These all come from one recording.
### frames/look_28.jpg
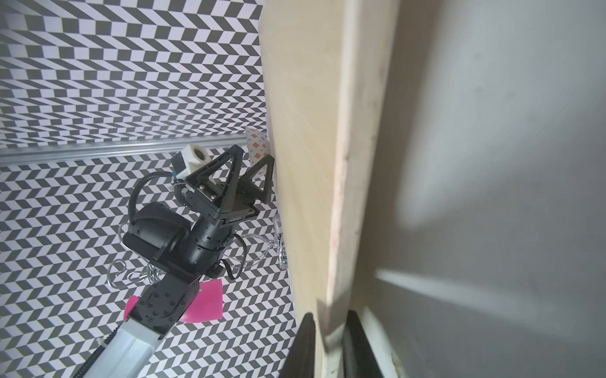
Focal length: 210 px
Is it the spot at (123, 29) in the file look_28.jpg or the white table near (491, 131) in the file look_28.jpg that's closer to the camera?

white table near (491, 131) in the file look_28.jpg

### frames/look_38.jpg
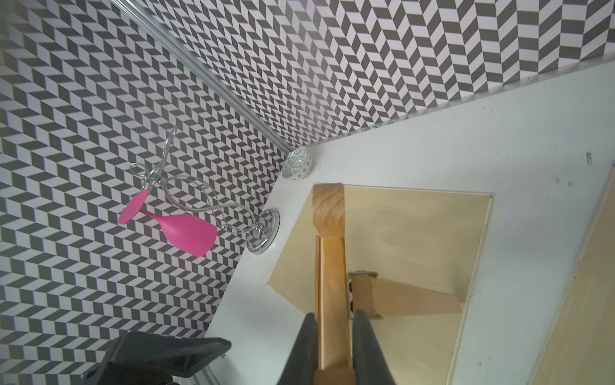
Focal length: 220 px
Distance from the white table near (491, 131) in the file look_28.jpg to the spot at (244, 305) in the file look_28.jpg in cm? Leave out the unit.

79.4

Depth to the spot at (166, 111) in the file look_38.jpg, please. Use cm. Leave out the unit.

64.2

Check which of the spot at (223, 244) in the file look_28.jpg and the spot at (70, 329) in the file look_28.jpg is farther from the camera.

spot at (70, 329) in the file look_28.jpg

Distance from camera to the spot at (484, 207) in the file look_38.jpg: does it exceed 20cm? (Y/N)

Y

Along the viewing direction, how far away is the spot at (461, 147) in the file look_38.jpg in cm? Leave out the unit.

40.1

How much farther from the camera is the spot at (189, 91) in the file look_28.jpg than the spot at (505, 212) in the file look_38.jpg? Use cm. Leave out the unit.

20.2

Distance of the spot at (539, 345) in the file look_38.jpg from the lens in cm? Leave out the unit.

23.0

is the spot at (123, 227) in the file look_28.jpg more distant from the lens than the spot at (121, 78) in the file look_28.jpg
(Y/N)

Y

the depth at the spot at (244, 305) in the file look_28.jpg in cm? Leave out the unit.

70.3

